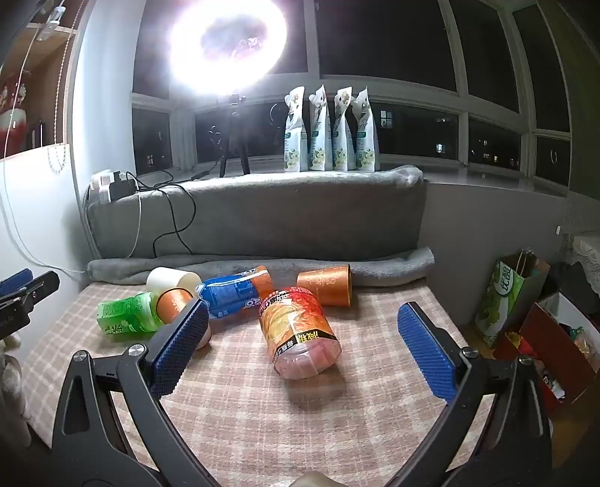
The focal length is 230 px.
Q: Next: the point at <359, 286> or the point at <289, 388>, which is closer to the camera?
A: the point at <289, 388>
Q: How far back from the lens is the point at <216, 256>?
A: 445 millimeters
Q: For the point at <432, 196> and the point at <352, 377>, how much farther from the camera is the first?
A: 167 millimeters
Q: Give the depth of the point at <174, 354> relative to the camera.
A: 70 millimeters
